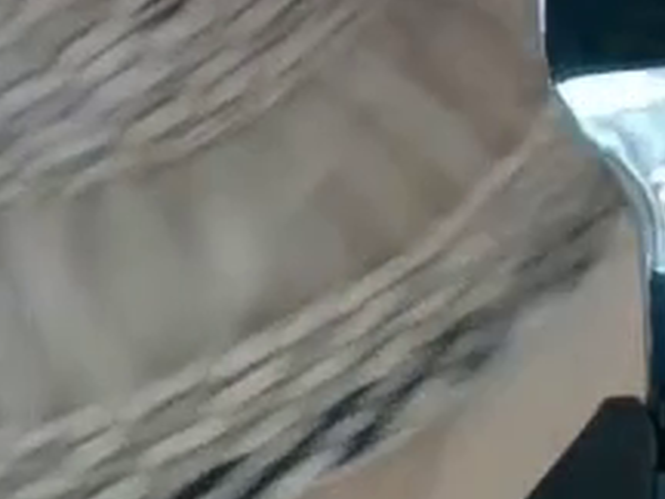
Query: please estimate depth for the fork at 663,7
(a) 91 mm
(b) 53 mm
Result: a
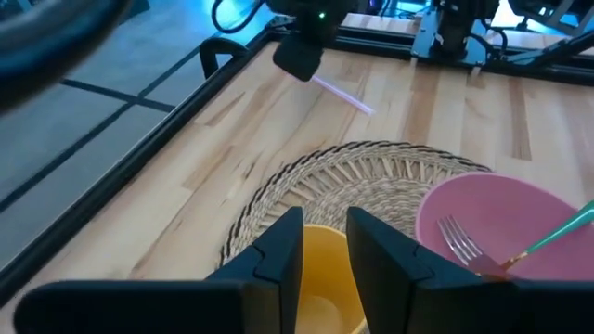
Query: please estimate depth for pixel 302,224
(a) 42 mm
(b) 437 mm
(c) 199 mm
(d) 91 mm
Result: d
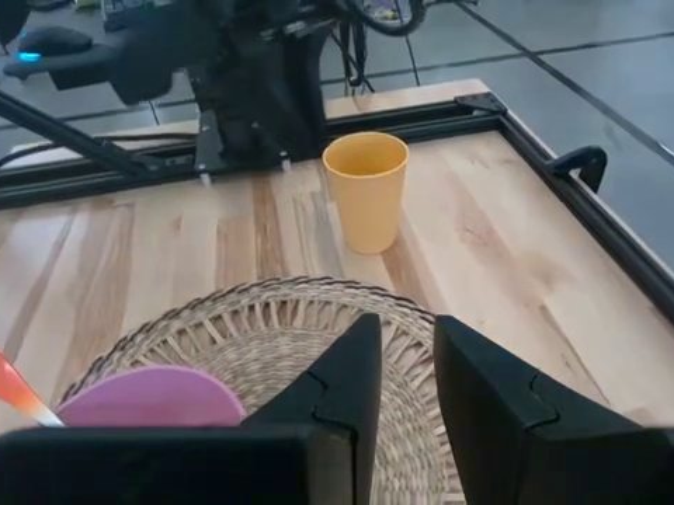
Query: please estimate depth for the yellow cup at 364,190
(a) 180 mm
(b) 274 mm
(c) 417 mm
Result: c
